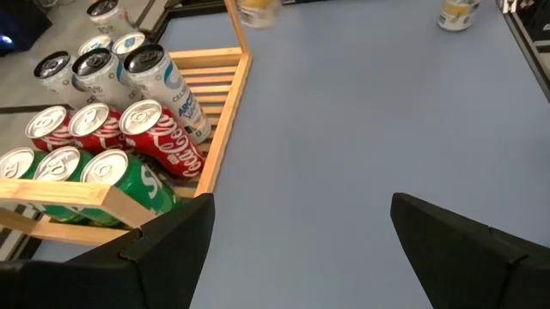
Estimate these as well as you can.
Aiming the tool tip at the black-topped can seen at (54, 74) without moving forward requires twenty-nine centimetres left and three centimetres up.
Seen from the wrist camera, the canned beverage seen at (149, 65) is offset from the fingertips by sixteen centimetres left.
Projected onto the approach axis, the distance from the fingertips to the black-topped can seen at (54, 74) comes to twenty-six centimetres.
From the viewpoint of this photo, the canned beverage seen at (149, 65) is thirty-two centimetres away.
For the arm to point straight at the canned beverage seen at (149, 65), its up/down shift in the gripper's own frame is four centimetres up.
